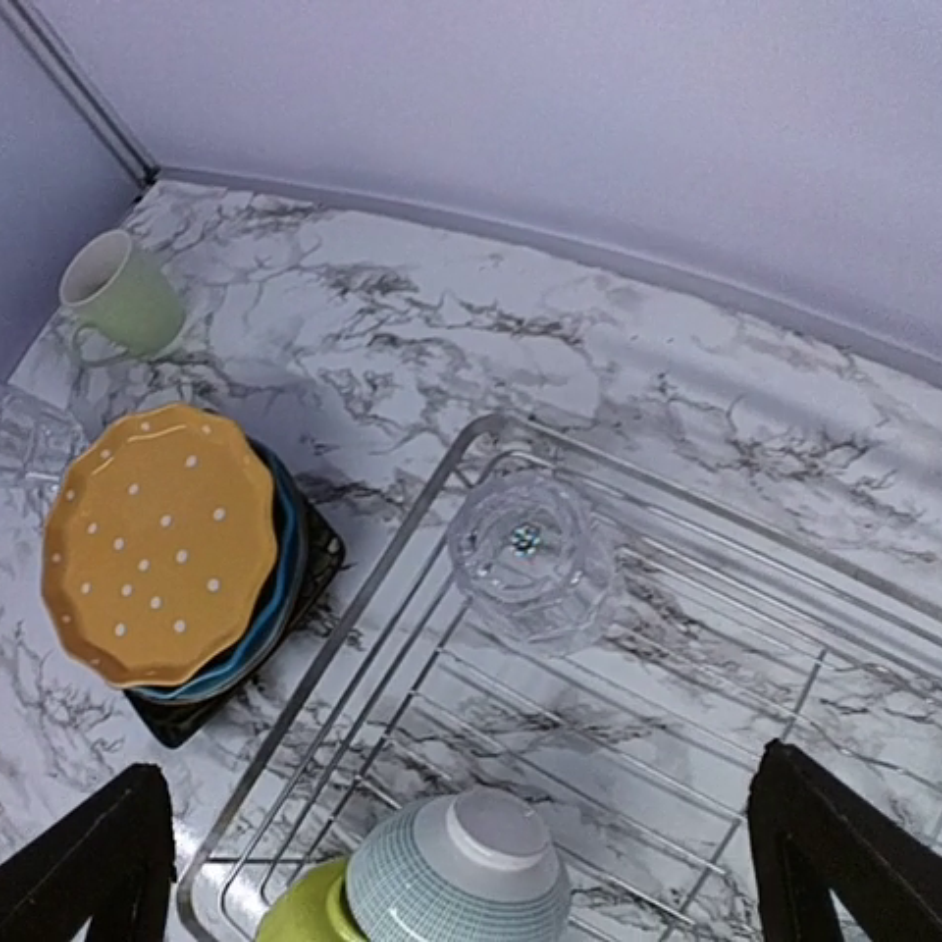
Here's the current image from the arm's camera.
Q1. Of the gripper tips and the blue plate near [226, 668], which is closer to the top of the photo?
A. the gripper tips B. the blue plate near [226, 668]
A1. B.

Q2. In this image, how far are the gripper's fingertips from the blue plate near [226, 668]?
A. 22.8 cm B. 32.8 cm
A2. B.

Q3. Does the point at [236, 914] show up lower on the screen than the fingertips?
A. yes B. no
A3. A.

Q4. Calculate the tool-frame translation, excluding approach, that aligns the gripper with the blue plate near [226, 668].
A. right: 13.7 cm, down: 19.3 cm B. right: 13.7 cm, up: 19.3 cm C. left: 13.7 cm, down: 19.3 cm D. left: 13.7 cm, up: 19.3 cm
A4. C.

